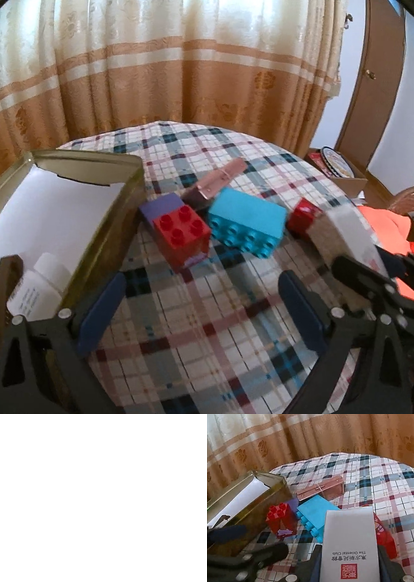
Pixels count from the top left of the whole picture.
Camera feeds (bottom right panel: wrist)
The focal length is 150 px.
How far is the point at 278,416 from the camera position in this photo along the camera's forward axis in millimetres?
571

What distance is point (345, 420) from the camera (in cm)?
48.1

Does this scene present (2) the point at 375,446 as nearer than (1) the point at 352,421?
No

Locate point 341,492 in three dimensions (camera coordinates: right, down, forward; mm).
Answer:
(51, -9, 249)

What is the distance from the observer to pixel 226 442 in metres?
0.69

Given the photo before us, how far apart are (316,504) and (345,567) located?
122 mm

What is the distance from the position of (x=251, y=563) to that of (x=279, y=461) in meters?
0.67

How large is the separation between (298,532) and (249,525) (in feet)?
0.28

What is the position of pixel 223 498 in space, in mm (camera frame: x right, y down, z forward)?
(-241, -2, 372)

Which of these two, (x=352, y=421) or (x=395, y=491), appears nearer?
(x=395, y=491)

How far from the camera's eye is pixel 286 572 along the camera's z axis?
170 mm

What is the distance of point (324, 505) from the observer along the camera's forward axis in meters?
0.20

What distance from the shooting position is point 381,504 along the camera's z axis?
19.7cm

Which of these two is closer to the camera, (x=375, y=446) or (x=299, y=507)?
(x=299, y=507)

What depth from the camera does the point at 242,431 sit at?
72.1 centimetres

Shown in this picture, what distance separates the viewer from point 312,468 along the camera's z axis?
39.1 cm

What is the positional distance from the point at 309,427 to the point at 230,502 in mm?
390
